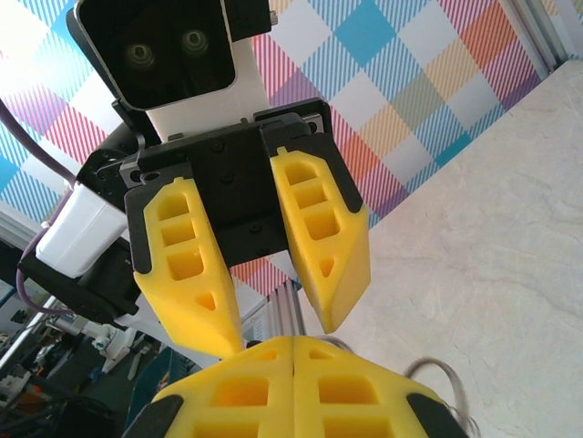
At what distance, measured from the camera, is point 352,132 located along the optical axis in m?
0.74

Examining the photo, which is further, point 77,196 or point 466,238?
point 466,238

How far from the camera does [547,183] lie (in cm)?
52.7

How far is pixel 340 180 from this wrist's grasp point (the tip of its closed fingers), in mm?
63

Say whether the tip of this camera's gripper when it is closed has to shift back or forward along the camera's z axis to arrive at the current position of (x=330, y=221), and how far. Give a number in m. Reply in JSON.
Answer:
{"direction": "forward", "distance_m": 0.028}

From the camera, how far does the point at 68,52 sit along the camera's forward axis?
0.63 m

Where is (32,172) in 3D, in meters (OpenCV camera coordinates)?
(-0.512, -0.095, 0.712)

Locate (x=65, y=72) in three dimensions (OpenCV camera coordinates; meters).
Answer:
(-0.402, -0.267, 0.641)

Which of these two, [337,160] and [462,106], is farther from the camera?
[462,106]

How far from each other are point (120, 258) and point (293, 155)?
381 mm

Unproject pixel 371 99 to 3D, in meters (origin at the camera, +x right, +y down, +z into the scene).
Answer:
(0.169, -0.244, 0.720)

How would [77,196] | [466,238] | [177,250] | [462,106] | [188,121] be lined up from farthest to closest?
[462,106]
[466,238]
[77,196]
[188,121]
[177,250]

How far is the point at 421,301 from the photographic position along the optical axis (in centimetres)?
56.1

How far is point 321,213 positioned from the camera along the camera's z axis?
11.9 centimetres

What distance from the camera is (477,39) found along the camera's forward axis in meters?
0.69

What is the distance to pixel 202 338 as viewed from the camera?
0.10 m

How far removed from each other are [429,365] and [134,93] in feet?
1.63

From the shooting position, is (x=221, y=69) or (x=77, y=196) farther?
(x=77, y=196)

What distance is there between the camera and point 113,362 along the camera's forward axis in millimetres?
1351

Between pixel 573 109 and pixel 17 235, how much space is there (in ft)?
3.58

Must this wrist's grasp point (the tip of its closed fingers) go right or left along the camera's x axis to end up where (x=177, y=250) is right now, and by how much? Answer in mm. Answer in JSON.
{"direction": "left", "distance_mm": 37}

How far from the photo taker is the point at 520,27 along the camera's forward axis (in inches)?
27.00

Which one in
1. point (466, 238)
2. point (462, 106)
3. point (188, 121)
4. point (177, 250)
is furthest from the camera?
point (462, 106)

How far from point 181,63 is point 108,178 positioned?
0.16 m

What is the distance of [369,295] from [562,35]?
607 millimetres

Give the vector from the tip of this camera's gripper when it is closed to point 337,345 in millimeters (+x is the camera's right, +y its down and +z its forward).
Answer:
(87, 186, 538)

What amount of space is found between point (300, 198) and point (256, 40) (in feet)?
2.01
